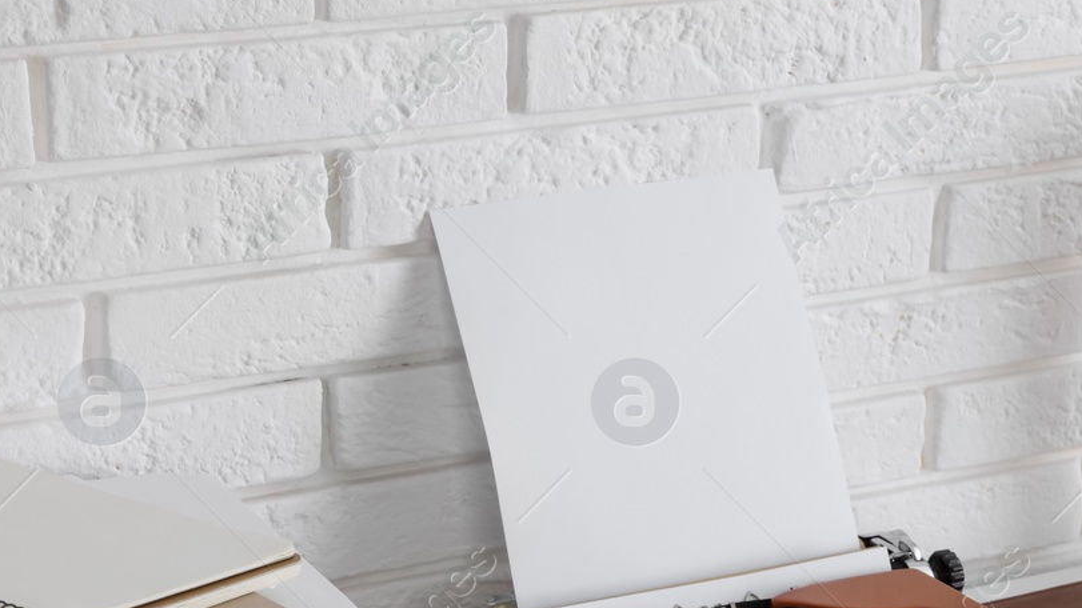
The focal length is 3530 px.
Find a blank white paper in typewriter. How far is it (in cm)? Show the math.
Pixel: (647, 388)
Edges: (550, 196), (759, 592)
Apparent span = √((759 - 550)² + (592 - 196)²) = 448 px
Real span ≈ 25.2 cm
Depth = focal length × real span / apparent span = 3530 × 25.2 / 448 = 198.6 cm
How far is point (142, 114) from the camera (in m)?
1.840
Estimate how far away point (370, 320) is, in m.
1.941
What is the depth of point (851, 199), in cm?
207.3
